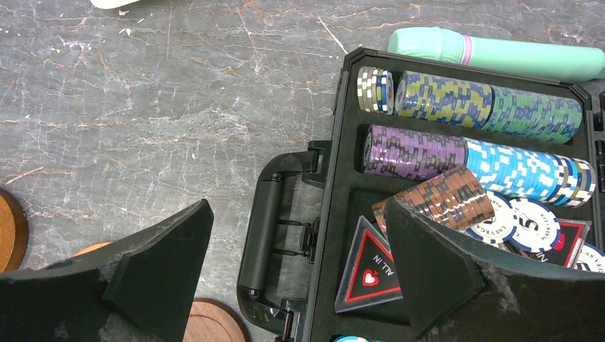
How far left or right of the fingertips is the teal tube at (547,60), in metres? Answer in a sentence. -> The left/right displacement of the teal tube at (547,60) relative to the tool tip is 0.234 metres to the right.
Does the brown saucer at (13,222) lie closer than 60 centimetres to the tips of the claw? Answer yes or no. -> yes
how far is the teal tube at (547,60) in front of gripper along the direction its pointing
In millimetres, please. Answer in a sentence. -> The fingertips would draw level with the teal tube at (547,60) after a forward move of 182 millimetres.
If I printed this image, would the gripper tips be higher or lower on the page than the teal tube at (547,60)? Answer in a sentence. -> The gripper tips are lower in the image.
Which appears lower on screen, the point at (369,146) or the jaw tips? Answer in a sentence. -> The jaw tips are lower in the picture.
